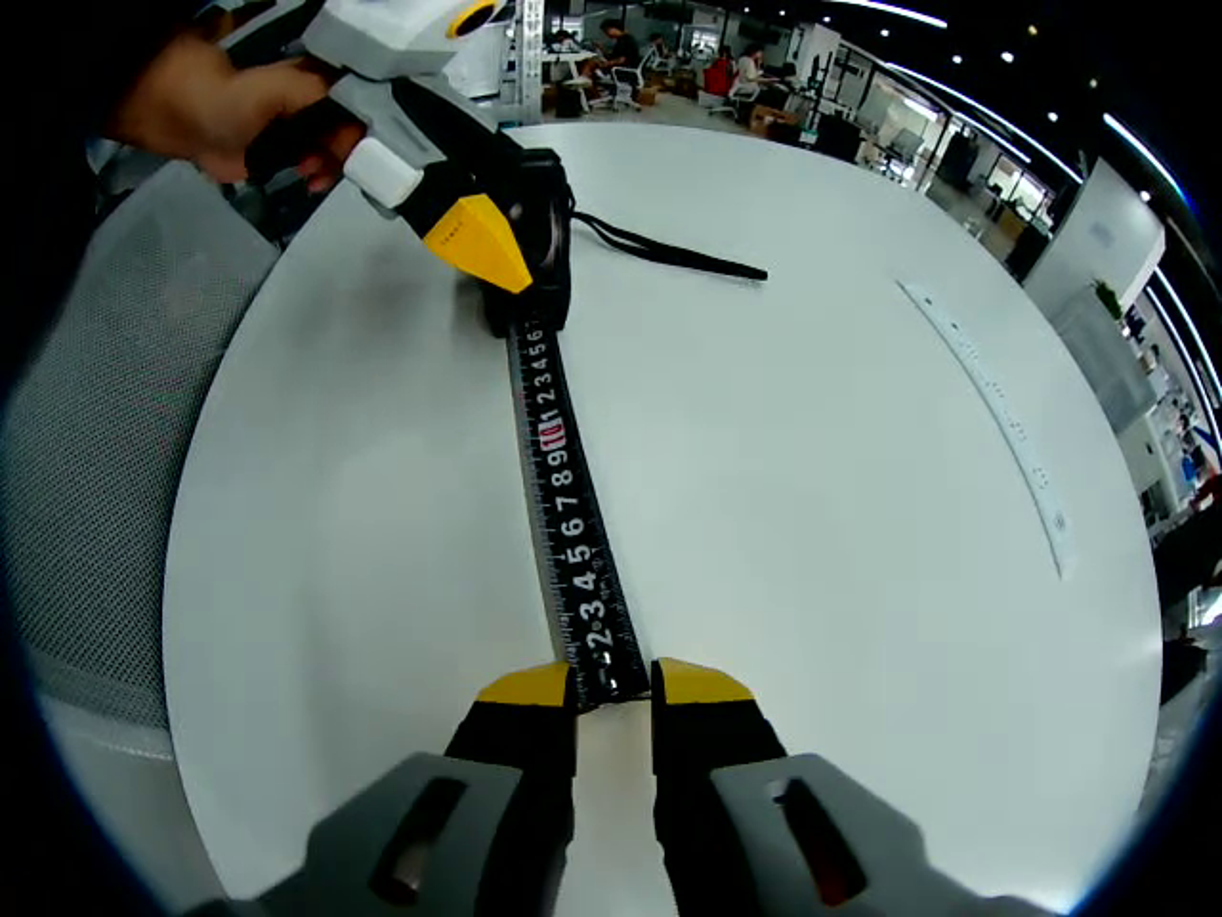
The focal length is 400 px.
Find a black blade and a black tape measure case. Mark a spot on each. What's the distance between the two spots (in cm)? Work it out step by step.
Black blade: at (569, 512), depth ≈ 14.0 cm
Black tape measure case: at (529, 201), depth ≈ 14.5 cm
Difference in the image plane ≈ 13.5 cm
Depth difference = 14.5 - 14.0 = 0.5 cm
Straight-line distance = √(difference in the image plane² + depth difference²) = √(13.5² + 0.5²) = 13.5 cm
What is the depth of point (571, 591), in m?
0.125
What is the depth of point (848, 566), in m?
0.149
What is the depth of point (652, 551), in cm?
14.8
